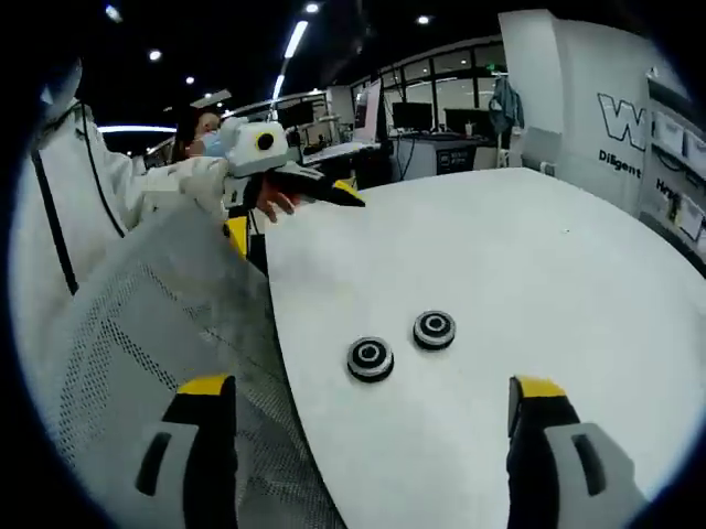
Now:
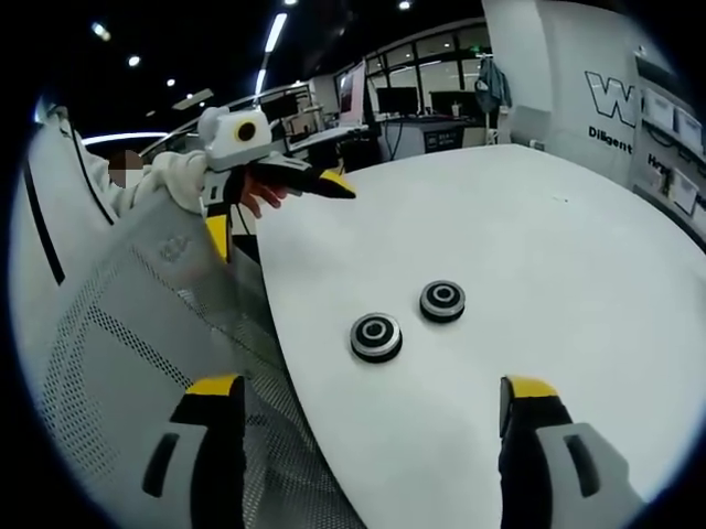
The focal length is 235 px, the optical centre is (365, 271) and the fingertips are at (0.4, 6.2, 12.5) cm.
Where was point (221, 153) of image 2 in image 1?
[241, 161]
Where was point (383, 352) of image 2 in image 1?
[375, 374]
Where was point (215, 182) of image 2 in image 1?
[235, 187]
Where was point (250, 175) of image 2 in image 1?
[268, 182]
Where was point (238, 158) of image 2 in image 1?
[257, 166]
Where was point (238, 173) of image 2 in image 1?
[257, 180]
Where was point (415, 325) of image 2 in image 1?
[407, 351]
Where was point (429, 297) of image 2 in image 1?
[422, 325]
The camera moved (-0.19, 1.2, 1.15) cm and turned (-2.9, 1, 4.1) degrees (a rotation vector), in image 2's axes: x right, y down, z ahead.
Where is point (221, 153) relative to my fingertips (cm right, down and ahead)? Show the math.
In image 1: (241, 161)
Lens distortion: too large to triangulate
Depth: about 19.6 cm
Right of the camera: about -15.7 cm
Down from the camera: about -12.8 cm
From the fingertips = (right, down, depth) - fingertips = (-15.7, -12.8, 19.6) - (0.4, 6.2, 12.5) = (-16.1, -19.0, 7.1) cm
Is that point where the fingertips would close? no
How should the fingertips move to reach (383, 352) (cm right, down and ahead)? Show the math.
In image 1: (375, 374)
Lens distortion: small
With the camera's turn undone = (375, 374) rotated by (2.9, -1, -4.1) degrees = (377, 359)
Parallax in y = 359 - 352 = 7 px, too small to triangulate
Depth: about 17.8 cm
Right of the camera: about 1.4 cm
Down from the camera: about 6.5 cm
From the fingertips = (right, down, depth) - fingertips = (1.4, 6.5, 17.8) - (0.4, 6.2, 12.5) = (1.0, 0.3, 5.3) cm
Is that point where the fingertips would close? no
